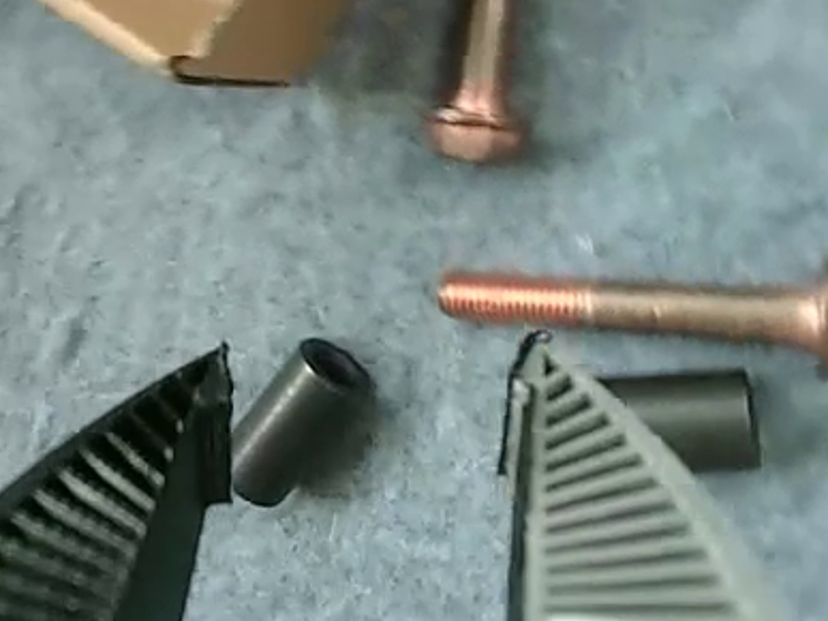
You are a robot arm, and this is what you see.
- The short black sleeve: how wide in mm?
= 18
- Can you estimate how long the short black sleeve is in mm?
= 38
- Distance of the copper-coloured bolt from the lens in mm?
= 168
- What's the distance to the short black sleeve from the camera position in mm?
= 195
